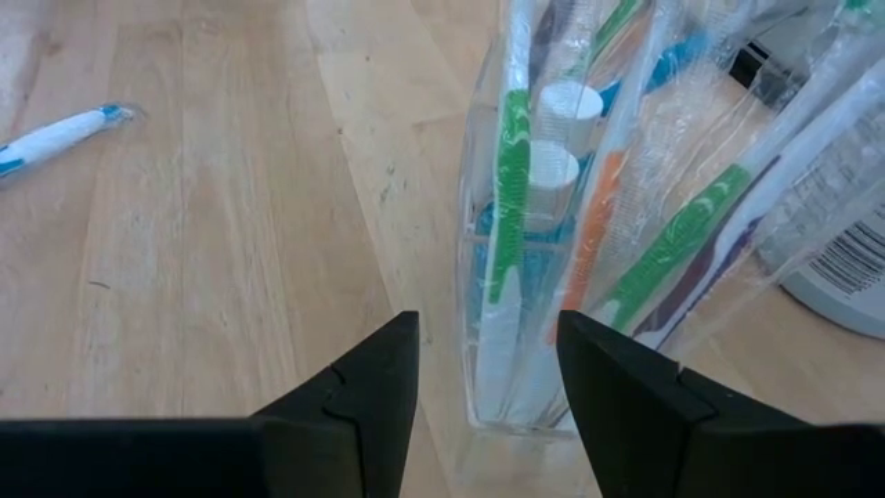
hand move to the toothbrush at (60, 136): 241 mm left, 27 mm up, 177 mm forward.
